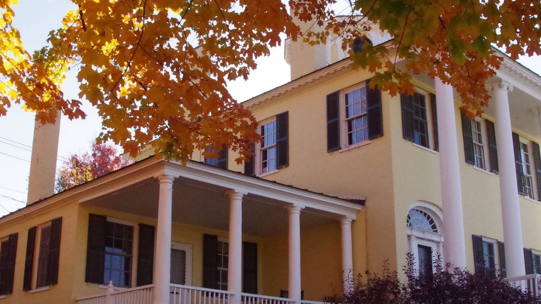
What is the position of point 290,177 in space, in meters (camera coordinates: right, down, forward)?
(0.64, 0.82, 22.08)

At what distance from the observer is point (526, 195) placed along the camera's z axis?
2388 cm

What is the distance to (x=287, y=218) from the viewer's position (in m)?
19.9

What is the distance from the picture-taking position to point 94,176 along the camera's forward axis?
44.4 metres

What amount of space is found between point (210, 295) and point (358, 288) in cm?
330

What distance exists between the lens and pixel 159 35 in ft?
26.8

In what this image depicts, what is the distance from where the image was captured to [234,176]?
16677mm

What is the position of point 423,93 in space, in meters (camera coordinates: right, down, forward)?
(4.58, -1.74, 20.90)

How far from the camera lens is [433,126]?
820 inches

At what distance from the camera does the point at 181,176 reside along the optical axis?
15.9 m

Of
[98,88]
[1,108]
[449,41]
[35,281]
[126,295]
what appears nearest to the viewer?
[449,41]

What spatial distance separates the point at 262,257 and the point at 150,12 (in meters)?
15.3

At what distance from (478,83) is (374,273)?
375 inches

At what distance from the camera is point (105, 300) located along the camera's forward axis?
16407mm

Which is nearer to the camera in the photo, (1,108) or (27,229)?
(1,108)

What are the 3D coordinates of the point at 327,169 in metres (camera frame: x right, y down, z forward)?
(1.71, 0.52, 20.95)

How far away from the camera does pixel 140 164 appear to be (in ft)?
52.6

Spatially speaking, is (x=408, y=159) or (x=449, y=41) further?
(x=408, y=159)

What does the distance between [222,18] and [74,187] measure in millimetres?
11022

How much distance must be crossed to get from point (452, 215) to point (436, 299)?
387cm

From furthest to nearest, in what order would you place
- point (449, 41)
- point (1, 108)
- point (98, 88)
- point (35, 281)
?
point (35, 281) → point (1, 108) → point (98, 88) → point (449, 41)

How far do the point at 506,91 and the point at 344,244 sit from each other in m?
6.71

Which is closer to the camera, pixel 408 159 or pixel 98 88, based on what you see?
pixel 98 88
